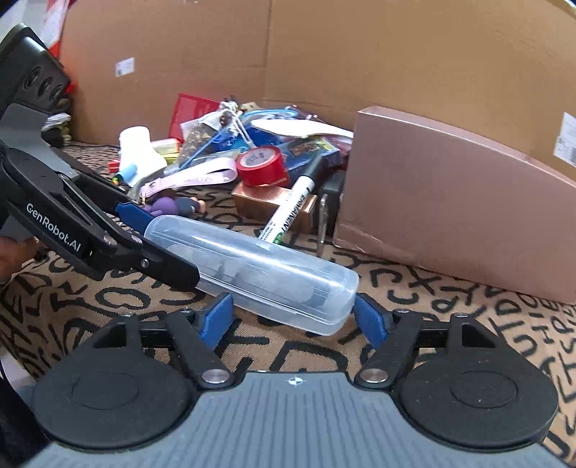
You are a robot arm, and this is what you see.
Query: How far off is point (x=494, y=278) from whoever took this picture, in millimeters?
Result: 199 mm
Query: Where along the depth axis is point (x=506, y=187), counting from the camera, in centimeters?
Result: 16.1 cm
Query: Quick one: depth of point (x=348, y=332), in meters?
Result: 0.153 m
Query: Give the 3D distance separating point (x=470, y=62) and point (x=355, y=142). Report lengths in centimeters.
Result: 33.9 cm
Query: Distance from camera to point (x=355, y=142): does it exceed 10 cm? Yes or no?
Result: yes
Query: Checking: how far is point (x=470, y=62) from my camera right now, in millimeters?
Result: 302 mm
